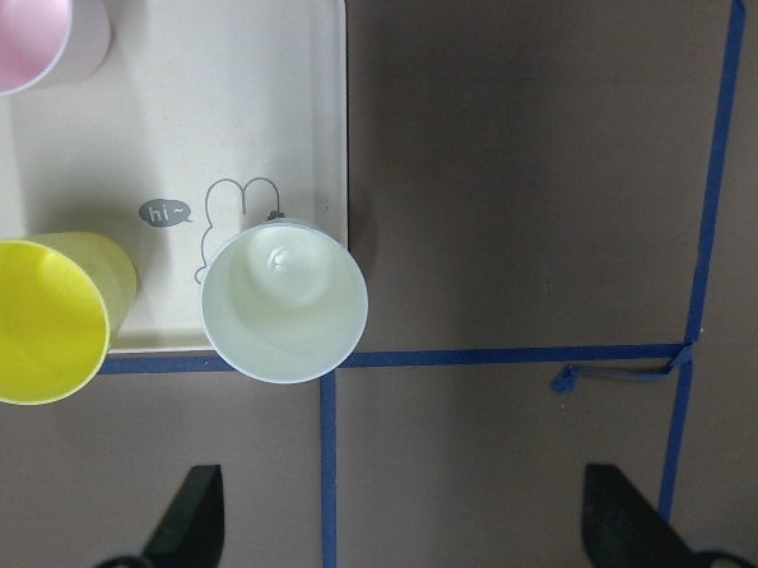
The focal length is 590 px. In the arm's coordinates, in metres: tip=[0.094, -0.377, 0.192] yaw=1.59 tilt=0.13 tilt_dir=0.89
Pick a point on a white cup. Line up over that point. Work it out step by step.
White cup: at (284, 293)
Where the gripper would land: (365, 339)
Error right in the picture ≈ -0.041 m
Error up in the picture ≈ 0.003 m
Picture right, in the arm's axes = (cos(yaw), sin(yaw)) = (cos(1.59), sin(1.59)) = (-0.019, 1.000)
Picture up, in the arm's axes = (-sin(yaw), cos(yaw)) = (-1.000, -0.019)
Move = error right × picture right + error up × picture up = -0.041 × (-0.019, 1.000) + 0.003 × (-1.000, -0.019) = (-0.002, -0.041) m
New position = tip + move = (0.094, -0.377) + (-0.002, -0.041) = (0.092, -0.418) m
Length of the move = √((-0.002)² + (-0.041)²) = 0.041 m
Lined up to begin with (within 0.02 m)? 0.041 ≥ 0.02, so no
